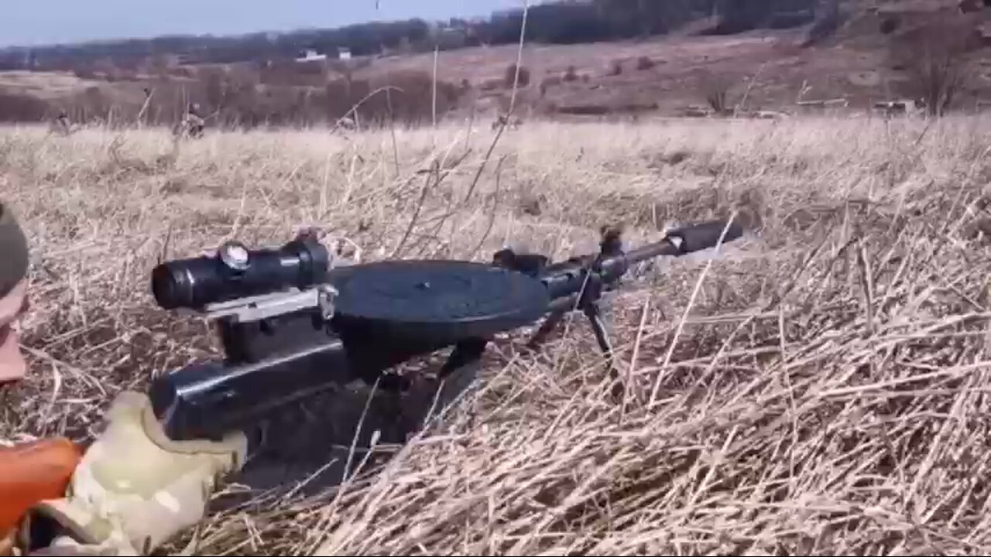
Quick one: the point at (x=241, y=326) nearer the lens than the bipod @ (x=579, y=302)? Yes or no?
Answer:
Yes
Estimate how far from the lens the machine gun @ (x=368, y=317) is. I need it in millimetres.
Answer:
2081 millimetres
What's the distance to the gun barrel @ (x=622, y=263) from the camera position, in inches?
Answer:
98.6 inches
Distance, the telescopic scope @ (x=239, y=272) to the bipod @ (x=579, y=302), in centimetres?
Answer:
58.7 centimetres
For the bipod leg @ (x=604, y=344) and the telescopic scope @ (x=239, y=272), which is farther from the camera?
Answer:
The bipod leg
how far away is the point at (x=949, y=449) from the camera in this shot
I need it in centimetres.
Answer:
217.9 centimetres
